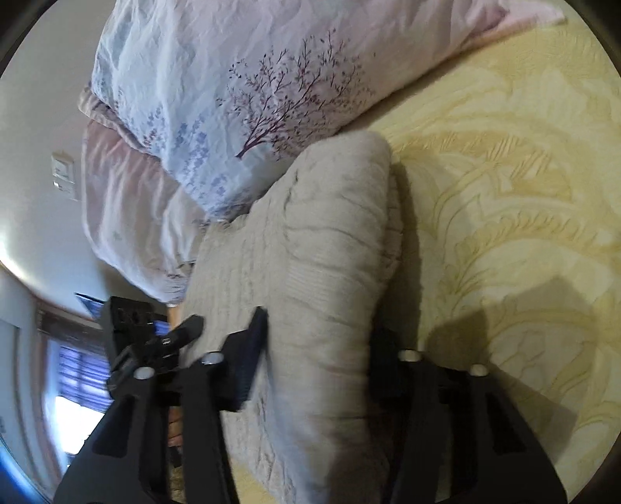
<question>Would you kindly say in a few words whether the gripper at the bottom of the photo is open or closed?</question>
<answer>It is open.</answer>
<question>Say whether the garment at pixel (318,271) is located less than 6 centimetres from the camera that shot this. Answer yes or no.</question>
<answer>no</answer>
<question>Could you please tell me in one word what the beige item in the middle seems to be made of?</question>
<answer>Fabric</answer>
<question>Could you estimate how far the floral pillow at pixel (241,96) is from the camera? Report lengths in centimeters.</question>
<answer>15.1 centimetres</answer>
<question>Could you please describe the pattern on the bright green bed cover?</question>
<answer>The bed cover is actually yellow, with a swirling pattern.</answer>
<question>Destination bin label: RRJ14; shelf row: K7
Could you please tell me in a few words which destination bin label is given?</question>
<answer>Bin label RRJ14</answer>
